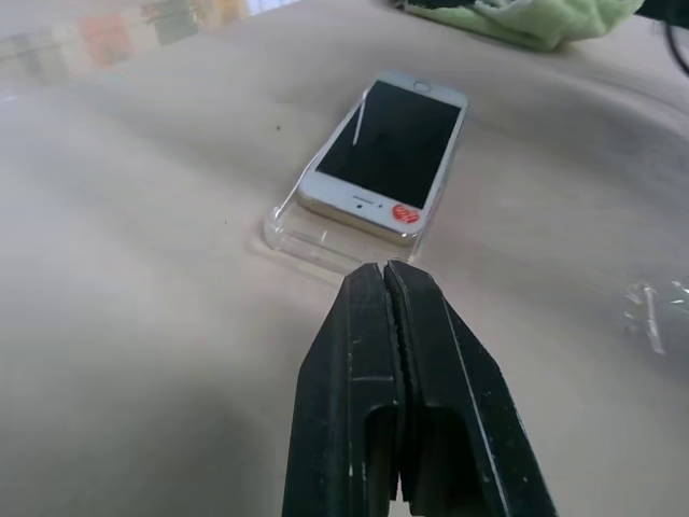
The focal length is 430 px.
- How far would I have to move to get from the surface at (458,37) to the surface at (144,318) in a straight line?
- 34.5 cm
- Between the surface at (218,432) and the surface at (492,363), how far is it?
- 7.5 cm
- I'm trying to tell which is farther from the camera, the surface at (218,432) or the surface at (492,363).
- the surface at (218,432)
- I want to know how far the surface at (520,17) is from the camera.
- 33.7 cm
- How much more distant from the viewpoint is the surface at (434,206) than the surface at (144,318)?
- 5.8 cm
